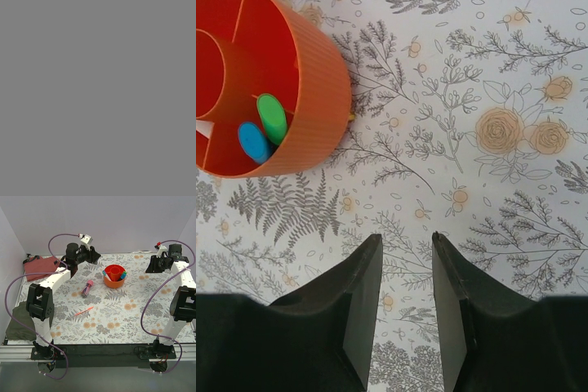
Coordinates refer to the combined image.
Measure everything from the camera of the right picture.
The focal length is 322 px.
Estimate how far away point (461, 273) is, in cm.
9.6
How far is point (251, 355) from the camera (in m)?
0.036
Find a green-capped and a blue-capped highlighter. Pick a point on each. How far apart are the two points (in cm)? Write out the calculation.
Green-capped: at (273, 118), depth ≈ 21.4 cm
Blue-capped highlighter: at (252, 141), depth ≈ 21.7 cm
Gap across the image ≈ 2.1 cm
Depth gap = 21.7 - 21.4 = 0.3 cm
Straight-line distance = √(gap across the image² + depth gap²) = √(2.1² + 0.3²) = 2.1 cm
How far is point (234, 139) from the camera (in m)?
0.274
